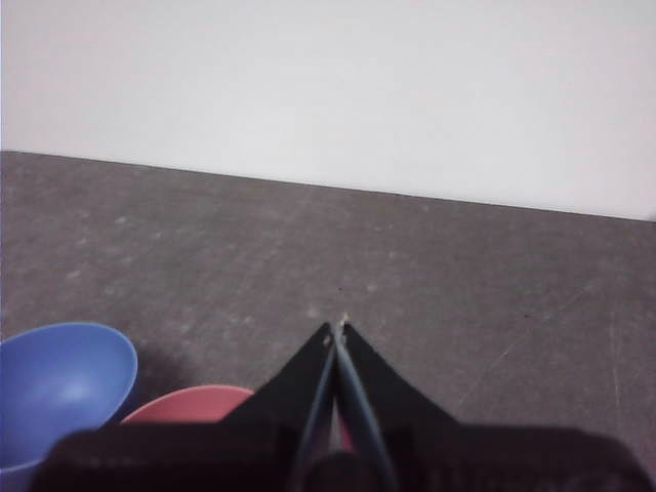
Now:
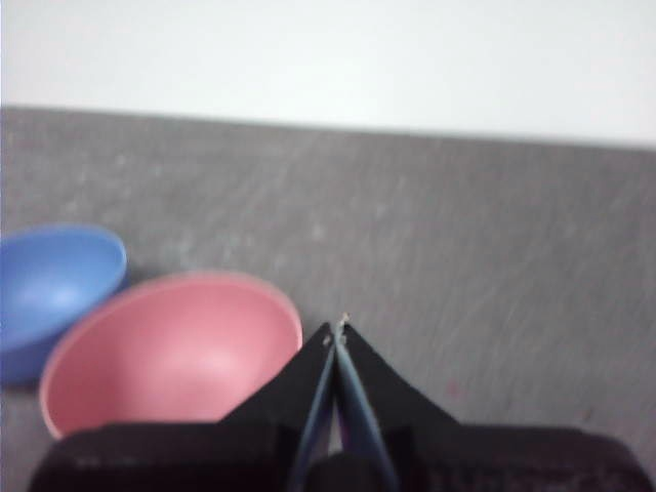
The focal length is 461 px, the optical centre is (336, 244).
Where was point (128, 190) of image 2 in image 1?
[129, 257]
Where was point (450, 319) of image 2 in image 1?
hidden
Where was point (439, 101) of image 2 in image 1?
[428, 165]
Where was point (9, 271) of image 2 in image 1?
[22, 368]
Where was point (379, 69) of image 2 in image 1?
[372, 133]
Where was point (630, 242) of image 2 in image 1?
[605, 327]
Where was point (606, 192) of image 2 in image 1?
[584, 268]
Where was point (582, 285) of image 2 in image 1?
[560, 376]
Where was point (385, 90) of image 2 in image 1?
[378, 153]
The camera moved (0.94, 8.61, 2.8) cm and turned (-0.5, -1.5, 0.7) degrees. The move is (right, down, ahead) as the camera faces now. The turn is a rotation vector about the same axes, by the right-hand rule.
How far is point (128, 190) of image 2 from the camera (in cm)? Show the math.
Match in image 1: (129, 257)
Lens distortion: small
Corrected for the turn = (129, 257) rotated by (0.5, 1.5, -0.7) degrees = (144, 255)
Shift in y = 255 - 190 = 65 px
Pixels from centre = 255 - 244 = 11 px
Depth = (focal length * move down - pixels from centre * move ahead) / shift = (461 * 8.61 - 11 * 2.8) / 65 = (3969.21 - 30.8) / 65 = 3938.41 / 65 = 60.6 cm
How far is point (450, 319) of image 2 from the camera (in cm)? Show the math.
Match in image 1: hidden, so can't triangulate
Estimated depth ~ 39.9 cm
